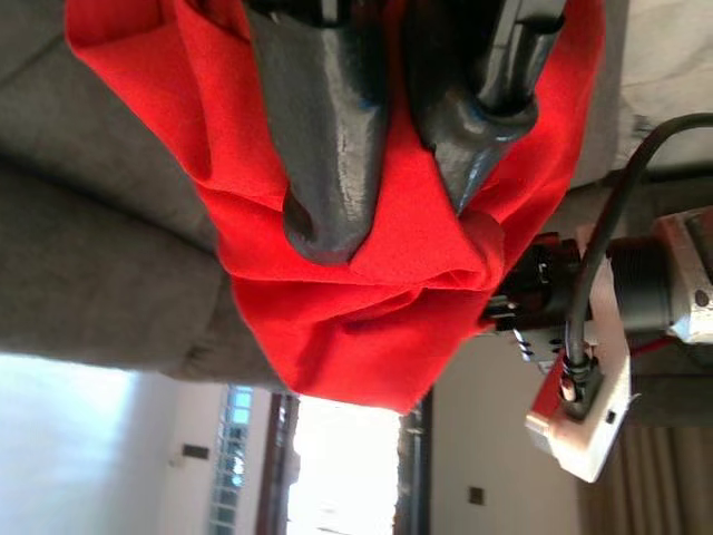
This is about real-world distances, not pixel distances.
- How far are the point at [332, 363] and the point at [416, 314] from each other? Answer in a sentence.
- The segment joining the point at [332, 363] and the point at [416, 314] has a length of 0.032 m.
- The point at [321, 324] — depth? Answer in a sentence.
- The range from the camera to the point at [321, 324] is 0.135 m.
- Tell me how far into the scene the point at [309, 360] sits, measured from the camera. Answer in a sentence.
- The estimated depth of the point at [309, 360] from the camera is 0.144 m.
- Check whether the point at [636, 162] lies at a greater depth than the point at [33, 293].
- no
